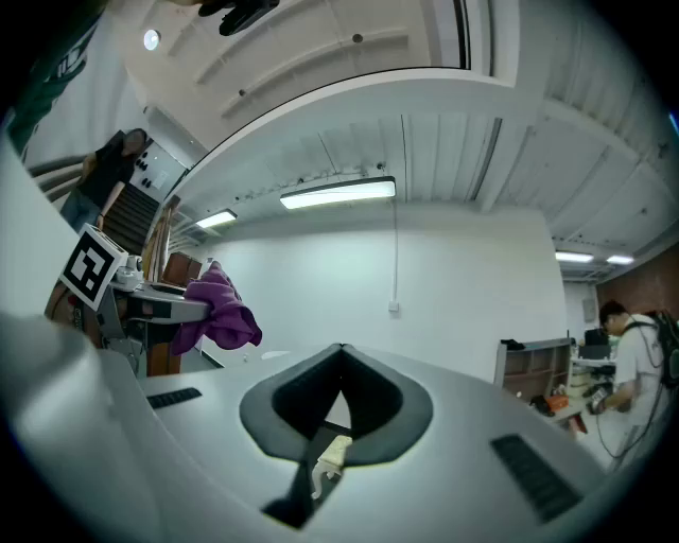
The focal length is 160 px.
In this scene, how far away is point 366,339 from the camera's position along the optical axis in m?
1.361

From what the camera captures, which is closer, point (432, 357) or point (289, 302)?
point (432, 357)

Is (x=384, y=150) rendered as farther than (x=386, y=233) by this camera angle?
No

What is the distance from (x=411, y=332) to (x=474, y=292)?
0.676 m

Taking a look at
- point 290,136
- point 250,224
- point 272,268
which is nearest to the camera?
point 290,136

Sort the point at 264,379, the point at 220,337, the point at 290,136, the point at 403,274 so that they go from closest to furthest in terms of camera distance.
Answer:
the point at 264,379 < the point at 220,337 < the point at 290,136 < the point at 403,274

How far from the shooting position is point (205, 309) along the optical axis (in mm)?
176

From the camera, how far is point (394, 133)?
102.4 cm

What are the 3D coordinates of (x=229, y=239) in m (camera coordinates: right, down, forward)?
(-2.156, -0.585, 2.678)

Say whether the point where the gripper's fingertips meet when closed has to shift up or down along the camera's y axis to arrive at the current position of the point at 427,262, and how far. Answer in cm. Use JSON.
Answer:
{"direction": "up", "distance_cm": 12.0}

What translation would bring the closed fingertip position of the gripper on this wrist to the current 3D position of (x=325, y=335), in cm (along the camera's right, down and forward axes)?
(-16.0, 59.3, 138.8)

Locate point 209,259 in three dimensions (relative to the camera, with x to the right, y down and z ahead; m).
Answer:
(-2.728, -0.212, 2.742)

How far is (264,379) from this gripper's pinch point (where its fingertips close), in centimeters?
5.3

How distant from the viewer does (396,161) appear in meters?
1.276

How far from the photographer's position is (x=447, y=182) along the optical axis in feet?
4.424

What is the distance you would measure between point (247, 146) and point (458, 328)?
2416 millimetres

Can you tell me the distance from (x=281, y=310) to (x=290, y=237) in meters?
0.974

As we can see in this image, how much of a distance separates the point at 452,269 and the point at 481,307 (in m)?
0.418

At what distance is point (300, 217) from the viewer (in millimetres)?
2155

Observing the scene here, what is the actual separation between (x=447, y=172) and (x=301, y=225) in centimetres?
180.8

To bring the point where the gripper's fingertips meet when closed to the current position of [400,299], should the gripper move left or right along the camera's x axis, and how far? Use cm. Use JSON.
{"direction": "right", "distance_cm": 53.1}

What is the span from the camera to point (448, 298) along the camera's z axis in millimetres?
1240

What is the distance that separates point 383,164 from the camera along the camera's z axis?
132.7 cm

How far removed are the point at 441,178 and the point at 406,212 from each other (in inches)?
20.11

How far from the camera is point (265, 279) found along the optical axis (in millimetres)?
1995

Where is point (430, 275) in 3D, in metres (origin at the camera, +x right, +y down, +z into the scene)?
(0.805, 0.051, 1.361)

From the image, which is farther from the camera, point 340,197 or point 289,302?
point 289,302
